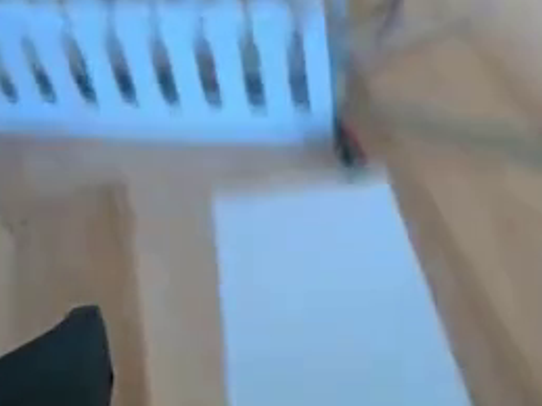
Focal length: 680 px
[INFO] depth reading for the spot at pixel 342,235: 190 millimetres
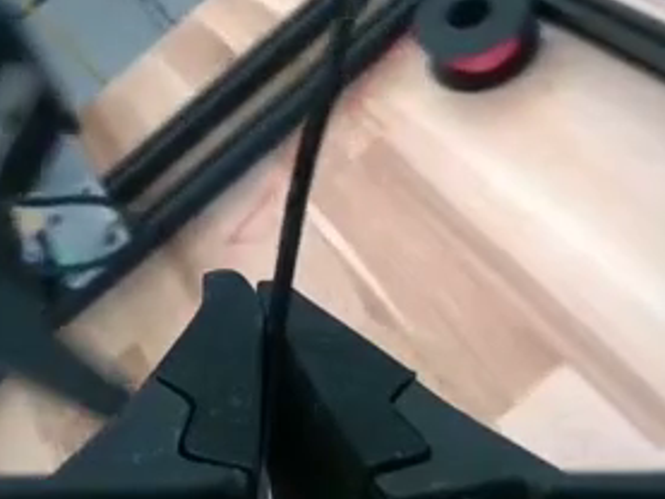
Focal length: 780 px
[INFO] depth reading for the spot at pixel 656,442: 355 millimetres
